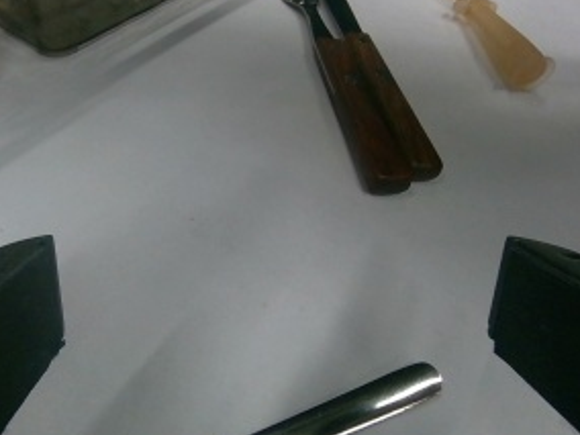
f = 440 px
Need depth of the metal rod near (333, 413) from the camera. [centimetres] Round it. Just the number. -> 12
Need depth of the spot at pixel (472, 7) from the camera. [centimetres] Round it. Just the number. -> 28
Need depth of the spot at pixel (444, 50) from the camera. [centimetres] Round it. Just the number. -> 26
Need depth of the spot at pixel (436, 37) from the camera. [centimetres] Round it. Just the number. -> 27
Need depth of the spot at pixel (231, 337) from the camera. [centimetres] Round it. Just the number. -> 13
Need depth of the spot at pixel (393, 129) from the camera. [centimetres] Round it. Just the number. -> 19
